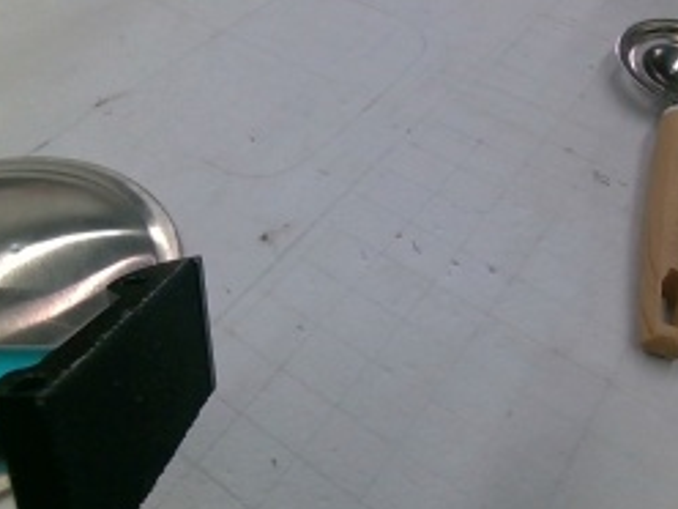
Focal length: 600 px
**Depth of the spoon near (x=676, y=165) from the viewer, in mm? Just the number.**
228

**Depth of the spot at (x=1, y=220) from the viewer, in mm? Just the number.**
245

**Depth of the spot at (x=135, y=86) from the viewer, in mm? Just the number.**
304

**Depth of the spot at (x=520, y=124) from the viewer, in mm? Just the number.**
276

